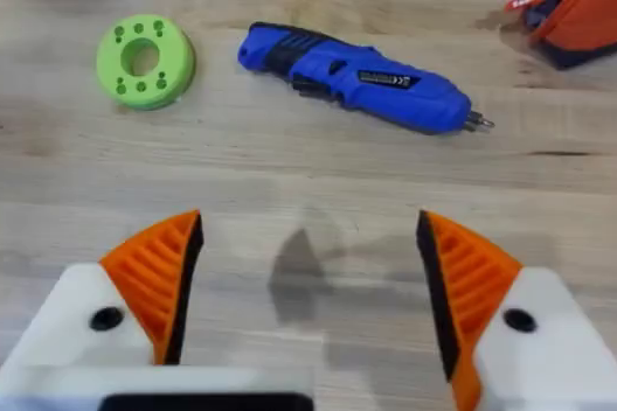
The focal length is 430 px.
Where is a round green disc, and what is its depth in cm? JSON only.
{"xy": [147, 91], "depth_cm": 38.8}
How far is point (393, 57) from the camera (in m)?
0.395
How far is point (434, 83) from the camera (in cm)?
34.6
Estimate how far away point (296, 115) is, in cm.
39.7
